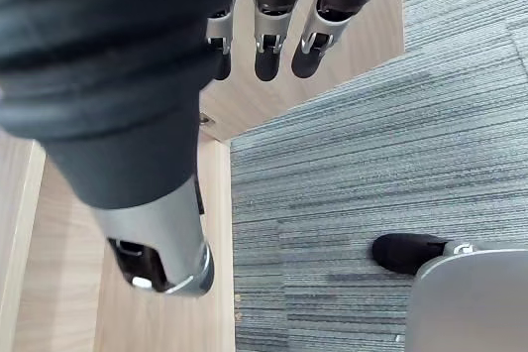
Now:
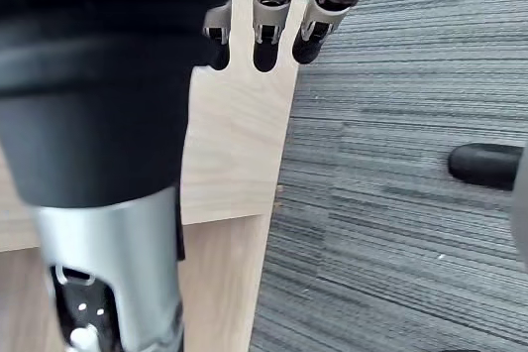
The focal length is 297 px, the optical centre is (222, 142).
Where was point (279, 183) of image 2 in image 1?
[236, 293]
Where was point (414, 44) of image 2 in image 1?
[314, 146]
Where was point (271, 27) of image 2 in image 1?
on the gripper
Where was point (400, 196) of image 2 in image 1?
[344, 282]
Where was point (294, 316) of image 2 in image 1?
out of view
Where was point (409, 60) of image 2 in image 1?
[315, 159]
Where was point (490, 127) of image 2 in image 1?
[393, 203]
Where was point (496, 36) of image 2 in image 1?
[371, 129]
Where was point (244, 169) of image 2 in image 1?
hidden
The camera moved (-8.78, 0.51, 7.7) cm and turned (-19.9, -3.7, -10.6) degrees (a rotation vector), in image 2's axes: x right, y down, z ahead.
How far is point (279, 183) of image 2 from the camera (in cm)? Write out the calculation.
Match in image 1: (236, 293)
Lens distortion: small
Corrected for the turn = (236, 293) rotated by (19.9, 3.7, 10.6) degrees = (237, 181)
Disparity in x = 237 - 279 = -42 px
Pixels from centre = 237 - 222 = 15 px
Depth = (focal length * move right - pixels from centre * move ahead) / disparity = (297 * (-8.78) - 15 * 7.7) / (-42) = (-2607.66 - 115.5) / (-42) = -2723.16 / (-42) = 64.8 cm
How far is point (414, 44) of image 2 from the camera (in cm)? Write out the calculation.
Match in image 1: (314, 146)
Lens distortion: small
Corrected for the turn = (314, 146) rotated by (19.9, 3.7, 10.6) degrees = (348, 59)
Disparity in x = 348 - 414 = -66 px
Pixels from centre = 348 - 222 = 126 px
Depth = (focal length * move right - pixels from centre * move ahead) / disparity = (297 * (-8.78) - 126 * 7.7) / (-66) = (-2607.66 - 970.2) / (-66) = -3577.86 / (-66) = 54.2 cm
